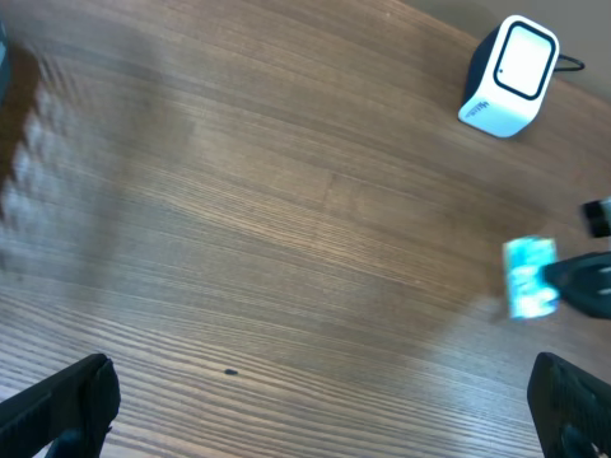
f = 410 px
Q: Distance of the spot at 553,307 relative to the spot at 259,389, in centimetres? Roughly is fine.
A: Best guess: 31 centimetres.
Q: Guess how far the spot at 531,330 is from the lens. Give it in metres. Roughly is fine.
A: Maybe 0.51 metres.
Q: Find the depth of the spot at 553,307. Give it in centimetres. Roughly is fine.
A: The spot at 553,307 sits about 40 centimetres away.
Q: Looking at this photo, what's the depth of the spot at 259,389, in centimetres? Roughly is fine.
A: Somewhere near 42 centimetres.
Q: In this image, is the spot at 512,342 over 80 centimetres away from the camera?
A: no
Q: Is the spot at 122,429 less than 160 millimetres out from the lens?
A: no
